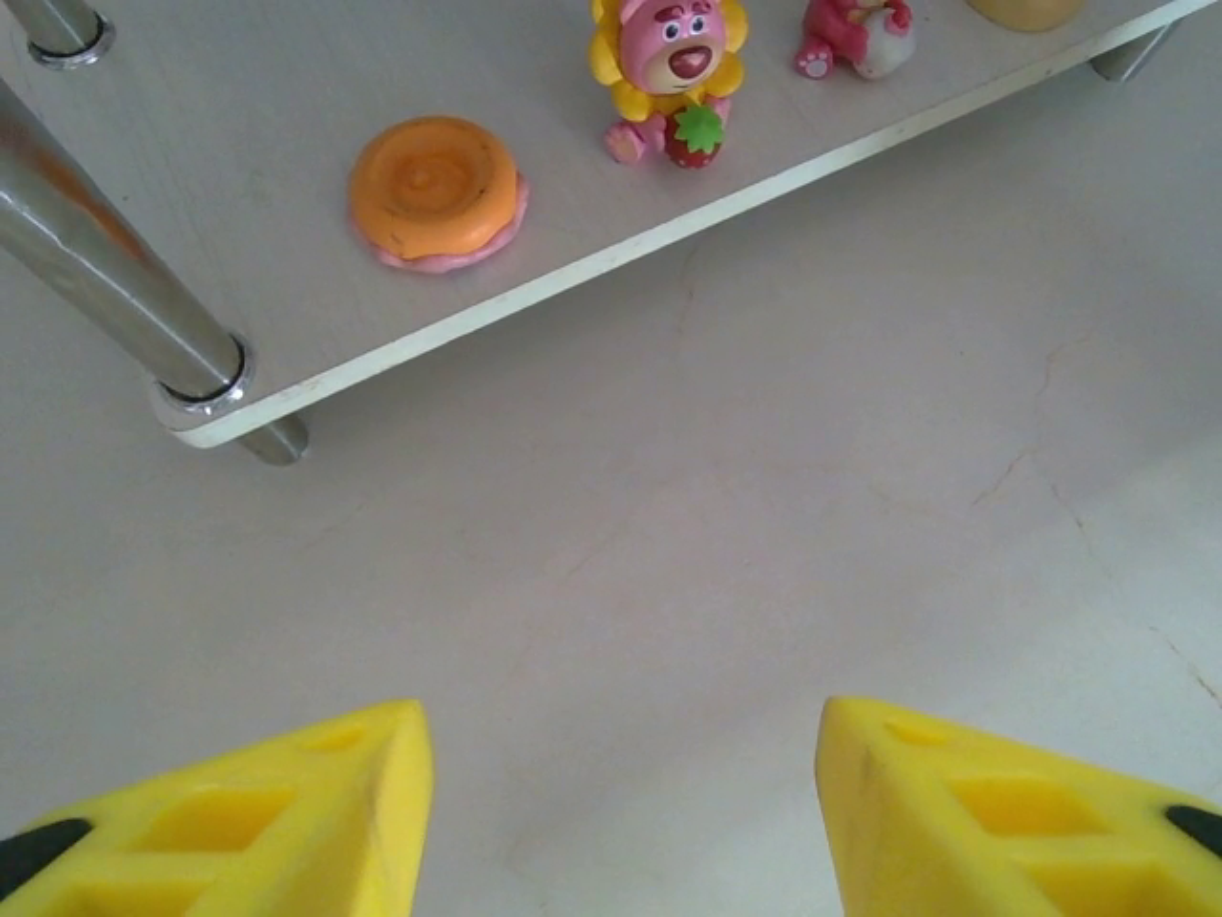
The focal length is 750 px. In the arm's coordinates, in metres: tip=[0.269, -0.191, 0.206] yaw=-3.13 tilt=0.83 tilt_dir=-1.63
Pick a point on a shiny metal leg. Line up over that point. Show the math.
Shiny metal leg: pixel (96, 268)
Where the gripper would land: (588, 752)
Error right in the picture ≈ -0.122 m
Error up in the picture ≈ 0.106 m
Picture right, in the arm's axes = (cos(yaw), sin(yaw)) = (cos(-3.13), sin(-3.13)) = (-1.000, -0.012)
Picture up, in the arm's axes = (-sin(yaw), cos(yaw)) = (0.012, -1.000)
Move = error right × picture right + error up × picture up = -0.122 × (-1.000, -0.012) + 0.106 × (0.012, -1.000) = (0.123, -0.105) m
New position = tip + move = (0.269, -0.191) + (0.123, -0.105) = (0.392, -0.296) m
Length of the move = √(0.123² + (-0.105)²) = 0.162 m
Lined up to begin with (within 0.02 m)? 0.162 ≥ 0.02, so no
